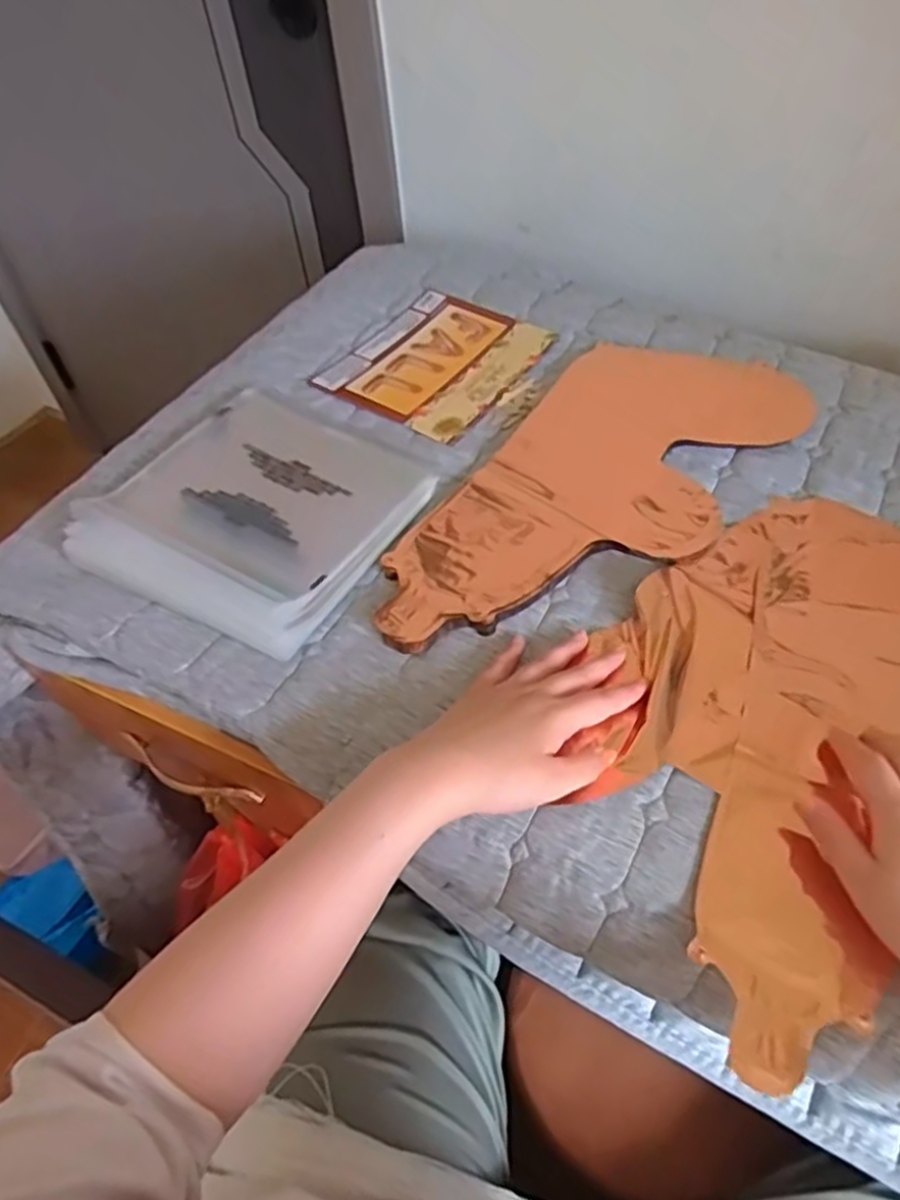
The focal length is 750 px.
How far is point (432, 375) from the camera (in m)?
0.72
